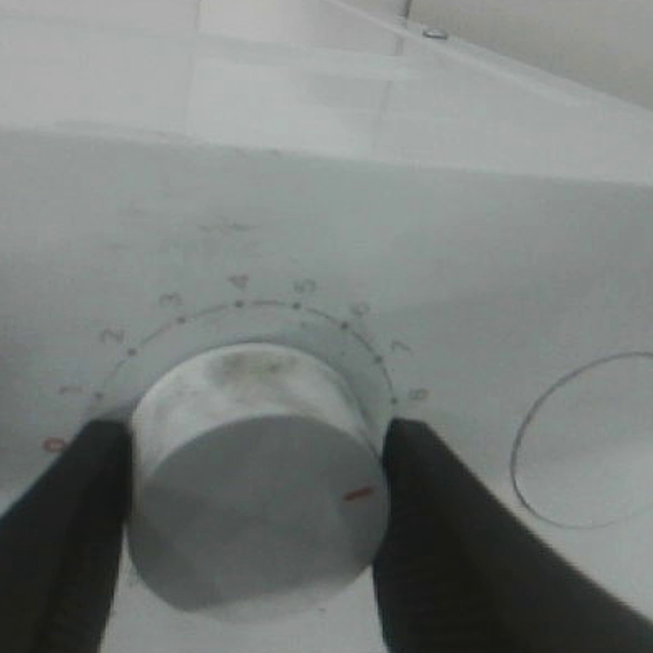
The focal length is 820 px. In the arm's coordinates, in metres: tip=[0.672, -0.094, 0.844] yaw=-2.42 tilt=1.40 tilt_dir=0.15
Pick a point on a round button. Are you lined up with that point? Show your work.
Round button: at (612, 439)
Going straight down, the gripper lands at: (537, 486)
Offset right in the image ≈ 0.003 m
Offset up in the image ≈ 0.008 m
Image right, in the arm's axes = (cos(yaw), sin(yaw)) = (cos(-2.42), sin(-2.42)) = (-0.751, -0.661)
Image up, in the arm's axes = (-sin(yaw), cos(yaw)) = (0.661, -0.751)
Move = offset right · image right + offset up · image up = 0.003 · (-0.751, -0.661) + 0.008 · (0.661, -0.751) = (0.003, -0.008) m
New position = tip + move = (0.672, -0.094) + (0.003, -0.008) = (0.675, -0.102) m
Distance to move = √(0.003² + (-0.008)²) = 0.009 m
Lined up (within 0.02 m)? 0.009 < 0.02, so yes
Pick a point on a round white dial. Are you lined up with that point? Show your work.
Round white dial: at (251, 495)
Going straight down, the gripper lands at: (537, 486)
Offset right in the image ≈ 0.016 m, ignoring height (the point only appears left of the landing spot because of the viewpoint)
Offset up in the image ≈ 0.000 m
Image right, in the arm's axes = (cos(yaw), sin(yaw)) = (cos(-2.42), sin(-2.42)) = (-0.751, -0.661)
Image up, in the arm's axes = (-sin(yaw), cos(yaw)) = (0.661, -0.751)
Move = offset right · image right + offset up · image up = 0.016 · (-0.751, -0.661) + 0.000 · (0.661, -0.751) = (-0.012, -0.011) m
New position = tip + move = (0.672, -0.094) + (-0.012, -0.011) = (0.660, -0.105) m
Distance to move = √((-0.012)² + (-0.011)²) = 0.016 m
Lined up (within 0.02 m)? 0.016 < 0.02, so yes
